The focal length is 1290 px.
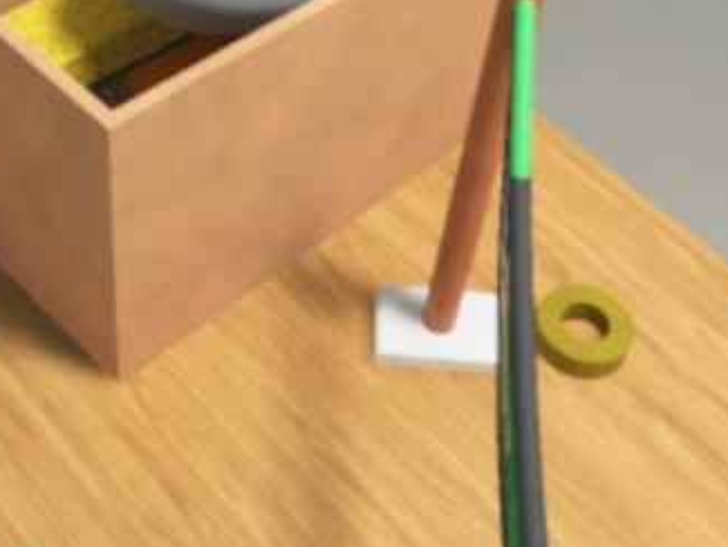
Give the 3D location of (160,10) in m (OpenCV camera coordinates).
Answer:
(-0.122, -0.157, 0.760)

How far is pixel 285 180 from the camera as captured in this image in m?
0.79

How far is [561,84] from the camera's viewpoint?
2.40m

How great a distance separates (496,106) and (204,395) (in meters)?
0.26

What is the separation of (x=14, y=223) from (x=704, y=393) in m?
0.45

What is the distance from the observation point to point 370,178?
34.70 inches

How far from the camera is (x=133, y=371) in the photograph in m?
0.80

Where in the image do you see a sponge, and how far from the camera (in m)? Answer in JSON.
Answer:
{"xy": [95, 30], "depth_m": 0.835}

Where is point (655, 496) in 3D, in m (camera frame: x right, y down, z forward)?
(0.173, 0.132, 0.791)

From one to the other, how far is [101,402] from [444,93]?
311mm

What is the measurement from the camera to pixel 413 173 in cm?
92.9

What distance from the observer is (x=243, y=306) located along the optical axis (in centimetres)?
84.4

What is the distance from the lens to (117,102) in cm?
94.2

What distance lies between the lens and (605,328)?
0.85 meters
